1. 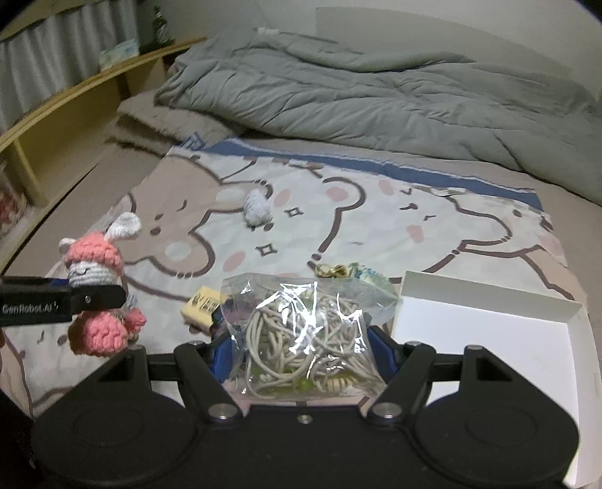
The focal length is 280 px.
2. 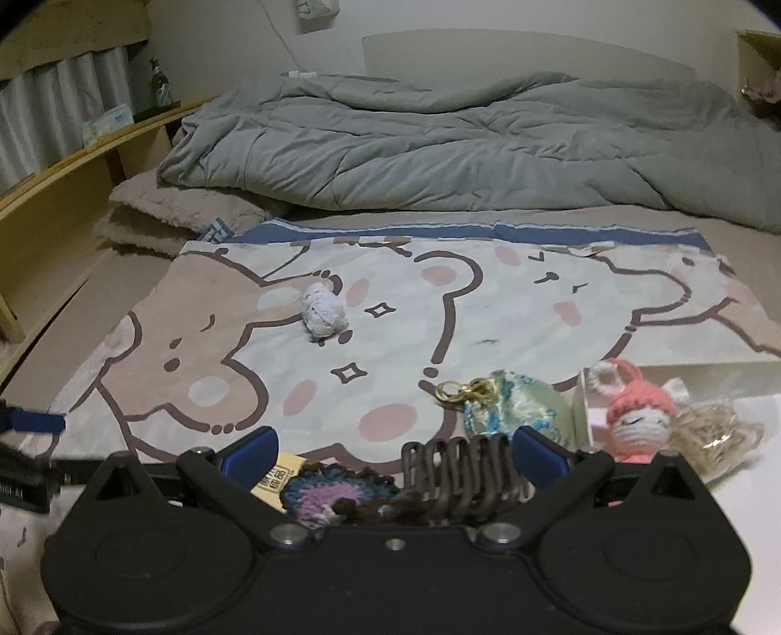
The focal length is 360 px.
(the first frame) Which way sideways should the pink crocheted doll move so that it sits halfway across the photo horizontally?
right

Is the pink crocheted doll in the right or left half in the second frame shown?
right

